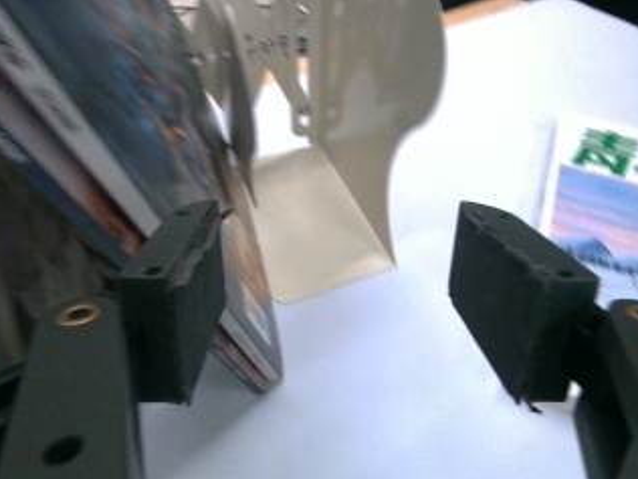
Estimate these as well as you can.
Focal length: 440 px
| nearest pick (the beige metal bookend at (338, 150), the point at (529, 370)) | point at (529, 370) |
